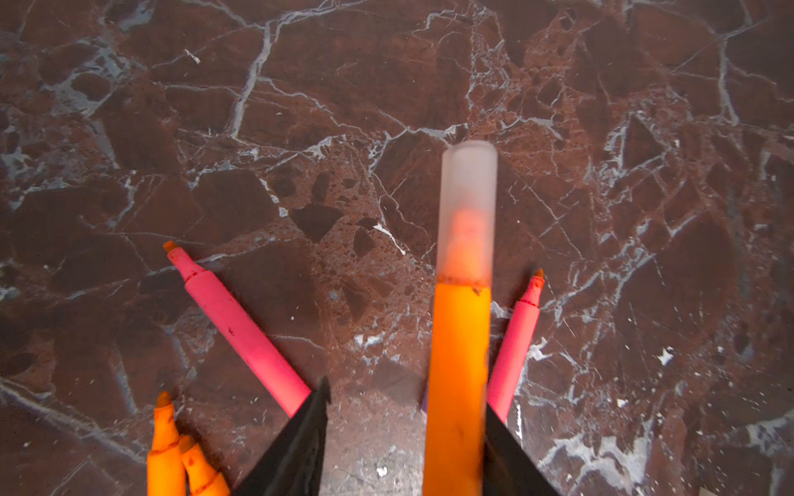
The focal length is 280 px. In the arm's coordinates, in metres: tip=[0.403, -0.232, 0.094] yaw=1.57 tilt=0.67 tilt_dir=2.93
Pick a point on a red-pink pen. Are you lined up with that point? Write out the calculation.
Red-pink pen: at (244, 335)
Spot straight below the gripper: (393, 407)
Gap right in the image ~ -0.071 m
Gap up in the image ~ 0.017 m
Image right, in the arm's axes = (cos(yaw), sin(yaw)) = (cos(1.57), sin(1.57)) = (0.001, 1.000)
Image up, in the arm's axes = (-sin(yaw), cos(yaw)) = (-1.000, 0.001)
Move = gap right * image right + gap up * image up = -0.071 * (0.001, 1.000) + 0.017 * (-1.000, 0.001) = (-0.017, -0.071) m
Target = tip + move = (0.403, -0.232) + (-0.017, -0.071) = (0.386, -0.303) m
Length of the move = sqrt((-0.017)**2 + (-0.071)**2) = 0.073 m
Lined up (within 0.02 m)? 0.073 >= 0.02, so no
